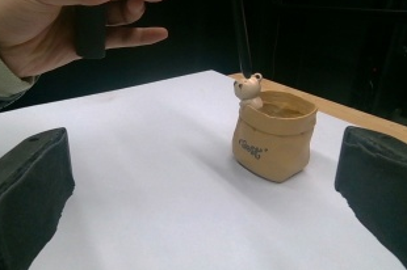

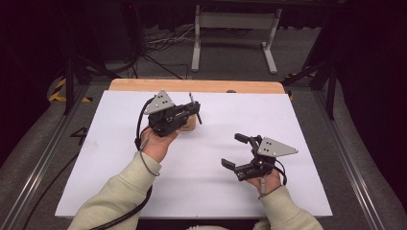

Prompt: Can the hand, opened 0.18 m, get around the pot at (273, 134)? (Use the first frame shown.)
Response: Yes

